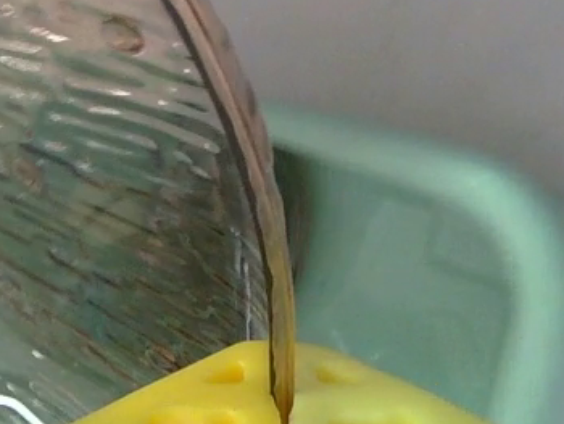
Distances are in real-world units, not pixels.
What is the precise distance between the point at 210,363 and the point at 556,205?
1.010 ft

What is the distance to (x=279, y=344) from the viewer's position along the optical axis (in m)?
0.08

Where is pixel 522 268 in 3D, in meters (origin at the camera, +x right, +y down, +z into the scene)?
(0.136, 0.031, 0.362)

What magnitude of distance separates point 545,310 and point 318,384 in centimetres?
31.1

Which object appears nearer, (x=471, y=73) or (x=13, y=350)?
(x=13, y=350)

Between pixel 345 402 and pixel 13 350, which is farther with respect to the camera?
pixel 13 350

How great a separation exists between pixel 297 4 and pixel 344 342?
0.778 feet

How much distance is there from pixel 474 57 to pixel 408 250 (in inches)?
4.93

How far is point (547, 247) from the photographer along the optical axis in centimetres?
35.3

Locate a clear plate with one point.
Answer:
(7,121)

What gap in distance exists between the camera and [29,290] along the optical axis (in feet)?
0.50

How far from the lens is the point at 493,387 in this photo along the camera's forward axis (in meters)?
0.38

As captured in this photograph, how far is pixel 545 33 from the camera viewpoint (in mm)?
343

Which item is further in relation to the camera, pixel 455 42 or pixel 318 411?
pixel 455 42

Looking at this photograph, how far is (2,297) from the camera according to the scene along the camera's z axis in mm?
156

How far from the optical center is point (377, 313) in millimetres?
420

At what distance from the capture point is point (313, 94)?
0.44m

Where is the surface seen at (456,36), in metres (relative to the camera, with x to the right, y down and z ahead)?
(0.105, -0.106, 0.373)
